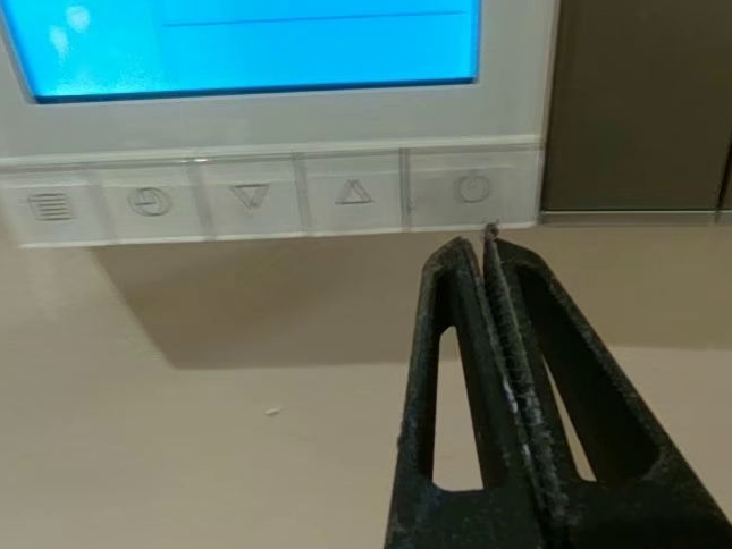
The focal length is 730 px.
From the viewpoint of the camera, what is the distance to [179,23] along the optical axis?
10.1cm

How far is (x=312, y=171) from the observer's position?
11.2 cm

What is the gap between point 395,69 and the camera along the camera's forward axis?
10.3cm

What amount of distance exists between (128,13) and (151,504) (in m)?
0.129

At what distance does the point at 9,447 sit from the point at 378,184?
0.388 ft

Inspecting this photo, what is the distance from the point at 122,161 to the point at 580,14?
0.069 metres

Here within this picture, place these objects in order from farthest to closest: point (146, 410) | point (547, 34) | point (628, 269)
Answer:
point (146, 410) > point (628, 269) > point (547, 34)

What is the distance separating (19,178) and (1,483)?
0.102 metres

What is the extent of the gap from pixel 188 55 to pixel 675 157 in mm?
72

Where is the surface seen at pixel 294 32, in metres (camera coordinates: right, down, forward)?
(-0.010, -0.033, 0.101)

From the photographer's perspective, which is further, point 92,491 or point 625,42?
point 92,491

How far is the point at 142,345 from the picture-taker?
15.4cm

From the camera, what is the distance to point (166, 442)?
0.564ft

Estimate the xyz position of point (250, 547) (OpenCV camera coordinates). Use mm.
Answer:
(-31, 74, 196)

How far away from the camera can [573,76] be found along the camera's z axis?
0.341 ft

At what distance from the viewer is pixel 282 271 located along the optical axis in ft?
0.468

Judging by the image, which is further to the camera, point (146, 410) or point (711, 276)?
point (146, 410)

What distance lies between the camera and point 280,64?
0.103 m

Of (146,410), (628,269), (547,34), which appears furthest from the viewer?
(146,410)

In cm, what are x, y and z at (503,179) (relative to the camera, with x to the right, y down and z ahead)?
(2.1, -1.4, 11.1)

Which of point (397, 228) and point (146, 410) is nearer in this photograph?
point (397, 228)

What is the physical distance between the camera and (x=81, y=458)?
17.5 centimetres

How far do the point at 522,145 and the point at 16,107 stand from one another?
0.240 ft
